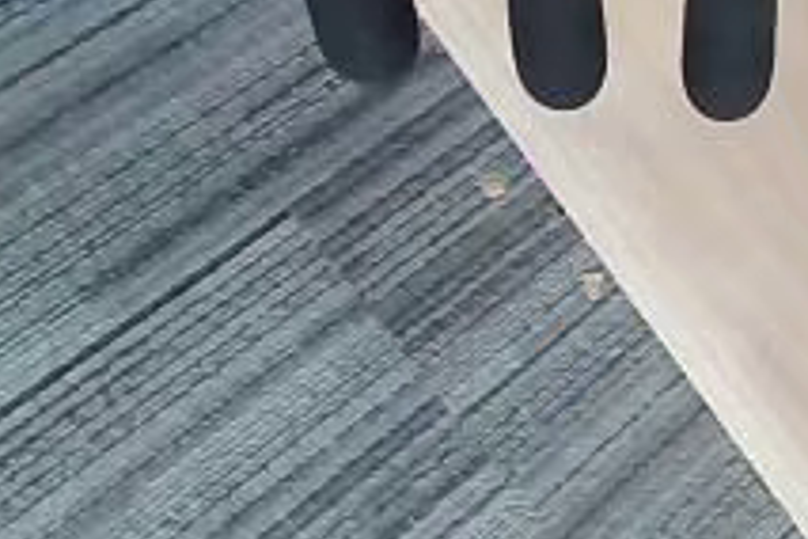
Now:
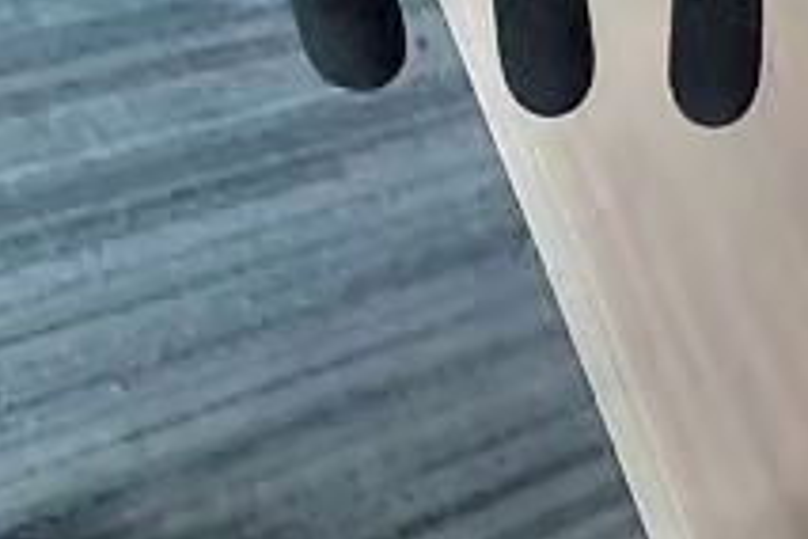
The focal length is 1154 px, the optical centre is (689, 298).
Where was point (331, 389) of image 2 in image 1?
[117, 48]
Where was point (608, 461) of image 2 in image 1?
[445, 67]
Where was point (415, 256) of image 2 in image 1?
out of view
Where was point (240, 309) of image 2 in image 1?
out of view
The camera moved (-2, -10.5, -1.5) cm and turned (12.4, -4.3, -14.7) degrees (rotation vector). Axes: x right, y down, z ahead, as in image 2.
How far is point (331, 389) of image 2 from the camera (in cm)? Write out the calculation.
Match in image 1: (117, 48)
Lens distortion: small
Without the rotation = (117, 48) rotated by (-12.4, 4.3, 14.7) degrees = (283, 186)
Shift in y = 186 - 389 = -203 px
Pixels from centre = 186 - 298 = -112 px
Depth = (focal length · move down - pixels from centre · move ahead) / shift = (1154 · (-10.5) - (-112) · (-1.5)) / (-203) = (-12117 - 168) / (-203) = -12285 / (-203) = 60.5 cm
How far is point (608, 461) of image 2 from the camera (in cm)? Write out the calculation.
Match in image 1: (445, 67)
Lens distortion: small
Without the rotation = (445, 67) rotated by (-12.4, 4.3, 14.7) degrees = (571, 277)
Shift in y = 277 - 461 = -184 px
Pixels from centre = 277 - 298 = -21 px
Depth = (focal length · move down - pixels from centre · move ahead) / shift = (1154 · (-10.5) - (-21) · (-1.5)) / (-184) = (-12117 - 31.5) / (-184) = -12148.5 / (-184) = 66.0 cm
